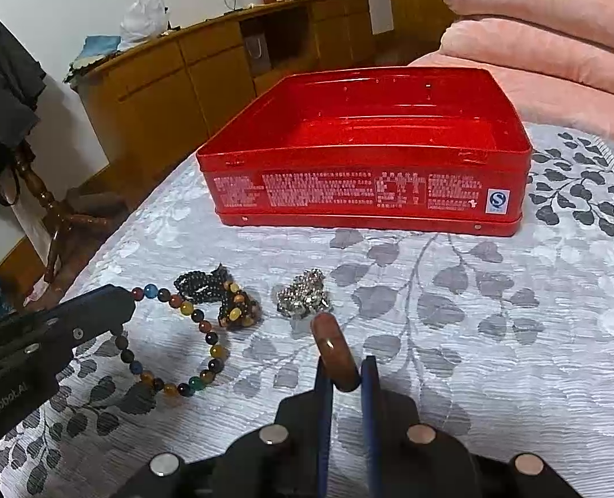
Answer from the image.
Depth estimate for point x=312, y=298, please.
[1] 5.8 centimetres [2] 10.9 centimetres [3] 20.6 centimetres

[3] 20.6 centimetres

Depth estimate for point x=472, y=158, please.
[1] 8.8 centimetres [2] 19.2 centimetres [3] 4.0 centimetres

[2] 19.2 centimetres

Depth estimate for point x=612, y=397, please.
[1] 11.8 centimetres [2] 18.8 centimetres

[1] 11.8 centimetres

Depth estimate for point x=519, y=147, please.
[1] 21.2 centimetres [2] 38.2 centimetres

[1] 21.2 centimetres

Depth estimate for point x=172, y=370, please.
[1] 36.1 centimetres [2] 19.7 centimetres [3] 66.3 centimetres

[2] 19.7 centimetres

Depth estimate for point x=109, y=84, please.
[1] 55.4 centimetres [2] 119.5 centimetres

[2] 119.5 centimetres

